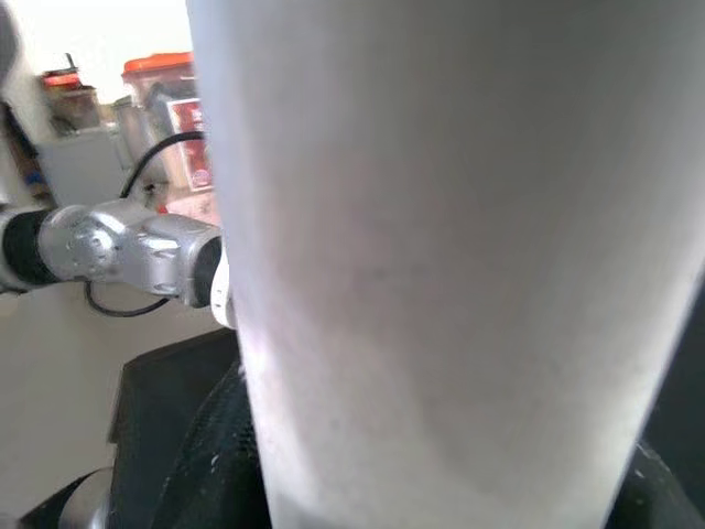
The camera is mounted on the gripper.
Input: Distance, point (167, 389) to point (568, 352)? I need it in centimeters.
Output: 40.8 cm
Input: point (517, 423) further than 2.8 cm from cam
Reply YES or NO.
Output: YES
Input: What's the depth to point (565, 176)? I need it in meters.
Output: 0.040 m
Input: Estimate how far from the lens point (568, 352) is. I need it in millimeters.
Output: 47 mm
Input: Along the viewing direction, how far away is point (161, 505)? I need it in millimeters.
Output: 60 mm
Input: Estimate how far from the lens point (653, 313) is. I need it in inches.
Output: 1.9 in
